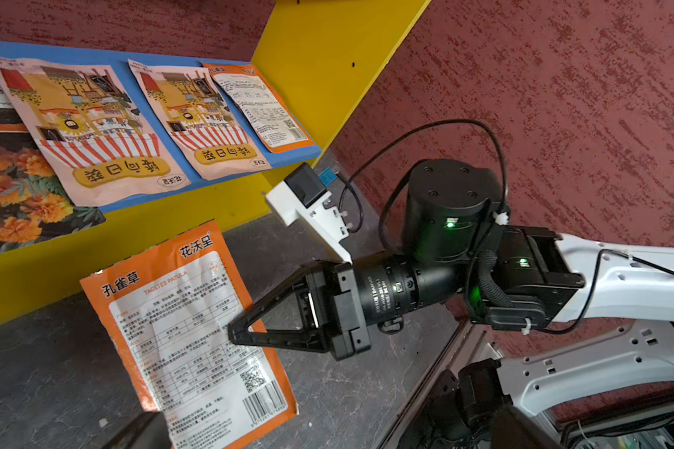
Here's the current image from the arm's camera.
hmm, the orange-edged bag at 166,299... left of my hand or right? Left!
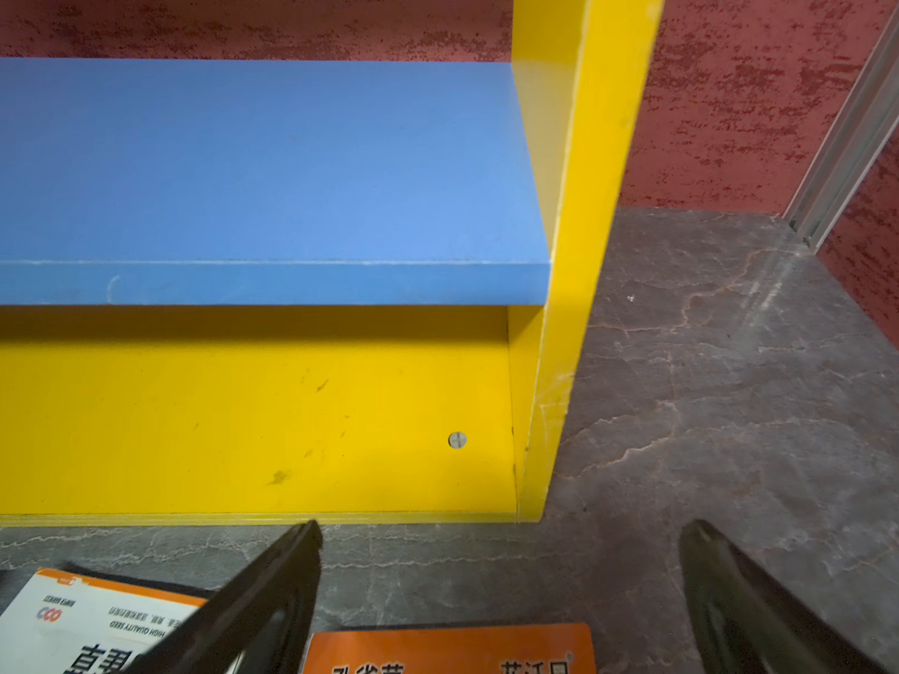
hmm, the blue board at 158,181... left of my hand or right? Left!
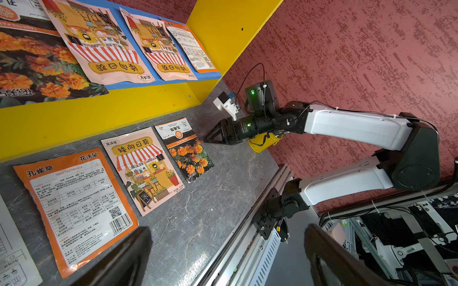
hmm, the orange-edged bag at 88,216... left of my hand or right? Left!
